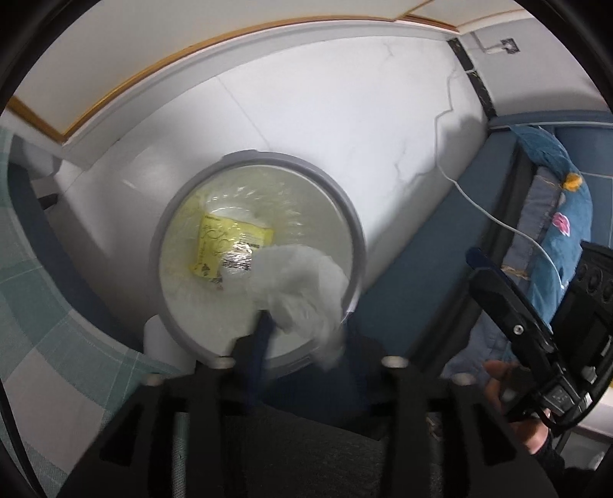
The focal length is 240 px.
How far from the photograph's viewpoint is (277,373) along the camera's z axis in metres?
0.20

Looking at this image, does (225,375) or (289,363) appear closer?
(225,375)

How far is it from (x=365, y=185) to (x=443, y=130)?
455 mm

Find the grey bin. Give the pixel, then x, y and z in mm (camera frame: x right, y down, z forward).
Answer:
[356,245], at (52, -16, 243)

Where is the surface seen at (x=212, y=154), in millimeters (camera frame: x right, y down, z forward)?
(-168, -191, 368)

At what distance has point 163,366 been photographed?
0.19 m

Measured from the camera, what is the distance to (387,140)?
524mm

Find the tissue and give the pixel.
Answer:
[302,283]

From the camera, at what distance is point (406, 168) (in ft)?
1.84

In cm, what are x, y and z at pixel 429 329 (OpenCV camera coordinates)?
(18.8, 10.5, 31.3)

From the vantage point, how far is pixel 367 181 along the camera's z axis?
512mm

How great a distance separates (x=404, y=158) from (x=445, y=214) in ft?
0.61

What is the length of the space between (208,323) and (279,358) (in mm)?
88

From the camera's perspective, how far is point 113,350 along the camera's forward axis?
5.97 inches

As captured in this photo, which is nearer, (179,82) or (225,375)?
(225,375)

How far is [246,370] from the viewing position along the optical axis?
7.5cm

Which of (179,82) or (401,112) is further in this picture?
(401,112)

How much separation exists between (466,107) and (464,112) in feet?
0.17

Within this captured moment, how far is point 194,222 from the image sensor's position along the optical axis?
1.114 feet
